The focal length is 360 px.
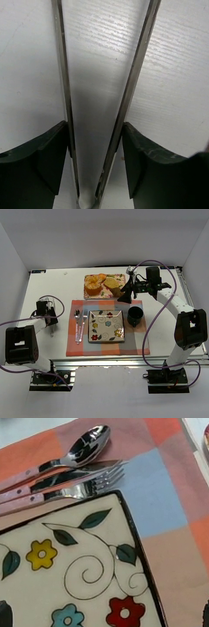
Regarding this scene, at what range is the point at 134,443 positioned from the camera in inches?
16.44

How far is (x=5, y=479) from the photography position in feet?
1.46

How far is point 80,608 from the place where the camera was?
0.34m

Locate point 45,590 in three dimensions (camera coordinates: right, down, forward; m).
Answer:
(-0.059, 0.069, 0.356)

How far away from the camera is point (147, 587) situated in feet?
1.04

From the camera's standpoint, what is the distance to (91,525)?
37.3cm

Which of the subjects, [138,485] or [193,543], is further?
[138,485]

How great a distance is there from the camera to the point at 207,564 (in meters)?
0.33

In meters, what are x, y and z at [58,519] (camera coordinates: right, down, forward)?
(-0.048, -0.002, 0.382)

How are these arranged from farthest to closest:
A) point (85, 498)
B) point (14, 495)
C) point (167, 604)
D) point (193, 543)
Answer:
point (14, 495) → point (85, 498) → point (193, 543) → point (167, 604)

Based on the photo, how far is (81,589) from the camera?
0.34m

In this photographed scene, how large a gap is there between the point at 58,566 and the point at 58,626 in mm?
62

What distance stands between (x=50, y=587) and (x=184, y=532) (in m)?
0.14

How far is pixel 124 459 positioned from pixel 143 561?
5.29 inches

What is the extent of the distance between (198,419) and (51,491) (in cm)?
18.6

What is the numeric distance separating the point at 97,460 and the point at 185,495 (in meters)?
0.11

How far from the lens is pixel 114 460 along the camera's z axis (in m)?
0.42

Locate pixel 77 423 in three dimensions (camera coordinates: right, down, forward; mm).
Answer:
(-32, -118, 452)

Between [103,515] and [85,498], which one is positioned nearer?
[103,515]

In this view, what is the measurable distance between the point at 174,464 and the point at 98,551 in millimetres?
126

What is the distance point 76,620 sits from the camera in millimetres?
332

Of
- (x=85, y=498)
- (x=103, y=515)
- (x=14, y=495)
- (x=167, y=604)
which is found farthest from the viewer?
(x=14, y=495)

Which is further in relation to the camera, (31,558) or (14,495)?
(14,495)
